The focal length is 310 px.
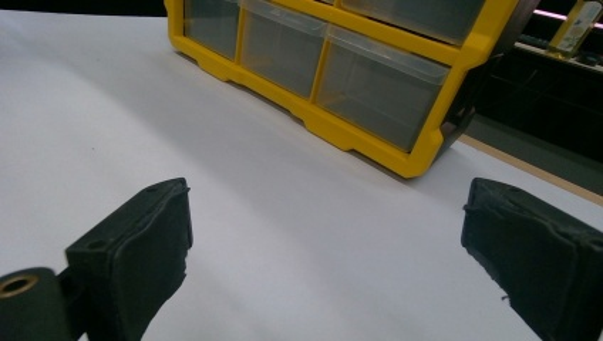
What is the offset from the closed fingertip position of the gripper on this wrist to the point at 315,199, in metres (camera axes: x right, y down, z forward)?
(0.002, 0.016, 0.127)

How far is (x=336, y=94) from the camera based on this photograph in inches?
12.18

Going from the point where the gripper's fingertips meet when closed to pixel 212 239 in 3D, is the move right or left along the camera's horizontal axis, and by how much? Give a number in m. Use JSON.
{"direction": "left", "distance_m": 0.062}

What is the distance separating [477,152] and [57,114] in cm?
44.8

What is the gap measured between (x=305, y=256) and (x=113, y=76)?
30.3cm

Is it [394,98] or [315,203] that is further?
[394,98]

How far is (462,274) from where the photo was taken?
0.208 meters

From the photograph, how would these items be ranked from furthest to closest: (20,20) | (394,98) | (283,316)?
(20,20)
(394,98)
(283,316)

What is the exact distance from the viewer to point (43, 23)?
1.377ft

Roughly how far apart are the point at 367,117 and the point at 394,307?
6.96 inches

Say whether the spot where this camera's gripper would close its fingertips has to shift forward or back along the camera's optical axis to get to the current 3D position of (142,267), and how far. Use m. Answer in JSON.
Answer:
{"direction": "back", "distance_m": 0.046}

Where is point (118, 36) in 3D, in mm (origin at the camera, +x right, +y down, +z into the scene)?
(-268, -197, 451)

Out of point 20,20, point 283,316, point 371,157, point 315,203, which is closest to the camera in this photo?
point 283,316

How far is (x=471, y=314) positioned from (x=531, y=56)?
4.039ft

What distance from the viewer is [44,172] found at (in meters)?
0.202

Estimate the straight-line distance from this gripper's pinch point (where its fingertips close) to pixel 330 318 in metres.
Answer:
0.087

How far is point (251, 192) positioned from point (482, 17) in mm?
206

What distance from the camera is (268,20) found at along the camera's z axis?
0.332 metres

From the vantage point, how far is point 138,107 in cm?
29.8

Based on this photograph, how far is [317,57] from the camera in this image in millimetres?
308

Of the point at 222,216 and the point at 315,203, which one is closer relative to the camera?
the point at 222,216

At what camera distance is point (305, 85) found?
0.331m

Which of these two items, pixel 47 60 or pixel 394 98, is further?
pixel 47 60

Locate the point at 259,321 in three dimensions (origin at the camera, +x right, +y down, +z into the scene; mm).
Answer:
(-20, 75, 152)

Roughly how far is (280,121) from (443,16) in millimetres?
179

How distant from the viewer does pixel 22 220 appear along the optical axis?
0.555 feet

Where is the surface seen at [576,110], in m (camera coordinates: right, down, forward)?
(1.133, -0.247, 1.261)
